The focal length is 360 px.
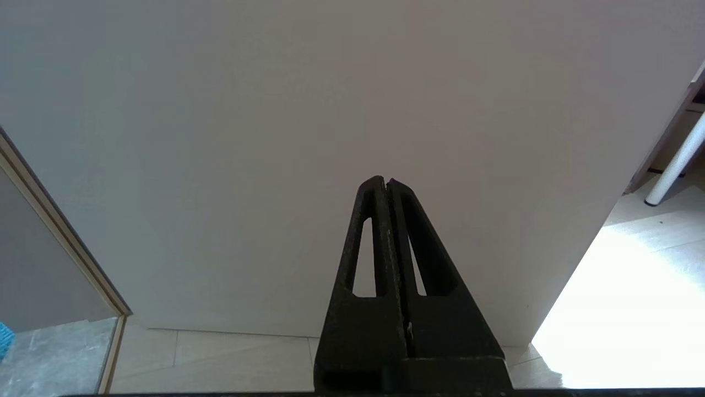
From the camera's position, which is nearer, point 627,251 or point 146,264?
point 146,264

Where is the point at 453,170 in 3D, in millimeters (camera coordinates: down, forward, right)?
(-52, 527, 149)

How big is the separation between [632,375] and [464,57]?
0.87 meters

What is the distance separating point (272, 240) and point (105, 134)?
0.989 feet

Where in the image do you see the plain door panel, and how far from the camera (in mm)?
[330,111], 478 mm

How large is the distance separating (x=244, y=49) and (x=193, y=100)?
0.11 m

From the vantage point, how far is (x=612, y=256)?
1071mm

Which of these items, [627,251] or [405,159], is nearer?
[405,159]

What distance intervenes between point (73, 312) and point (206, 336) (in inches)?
13.28

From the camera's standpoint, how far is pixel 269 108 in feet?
1.58

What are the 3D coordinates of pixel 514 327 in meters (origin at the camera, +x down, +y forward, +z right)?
(0.264, 0.784, 0.354)

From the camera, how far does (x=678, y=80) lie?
1.372ft

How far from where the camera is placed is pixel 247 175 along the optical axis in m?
0.56

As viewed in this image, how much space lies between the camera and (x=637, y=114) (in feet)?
1.47

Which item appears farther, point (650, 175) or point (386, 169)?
point (650, 175)

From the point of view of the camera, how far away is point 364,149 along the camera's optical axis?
20.26 inches

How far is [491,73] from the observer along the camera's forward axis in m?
0.43

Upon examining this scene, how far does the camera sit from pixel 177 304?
0.82m
